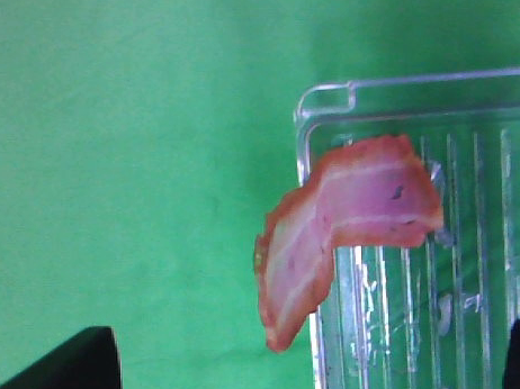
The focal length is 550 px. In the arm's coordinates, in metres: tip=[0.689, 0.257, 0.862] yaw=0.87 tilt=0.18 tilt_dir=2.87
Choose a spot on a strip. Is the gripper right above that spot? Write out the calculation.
Strip: at (369, 193)
Going straight down, the gripper lands at: (322, 267)
Offset right in the image ≈ 0.018 m
Offset up in the image ≈ 0.018 m
Image right, in the arm's axes = (cos(yaw), sin(yaw)) = (cos(0.87), sin(0.87)) = (0.645, 0.764)
Image up, in the arm's axes = (-sin(yaw), cos(yaw)) = (-0.764, 0.645)
Move = offset right * image right + offset up * image up = 0.018 * (0.645, 0.764) + 0.018 * (-0.764, 0.645) = (-0.002, 0.025) m
Goal = tip + move = (0.689, 0.257) + (-0.002, 0.025) = (0.687, 0.282) m
Distance to move = sqrt((-0.002)^2 + 0.025^2) = 0.025 m
Lined up (within 0.02 m)? 0.025 >= 0.02, so no
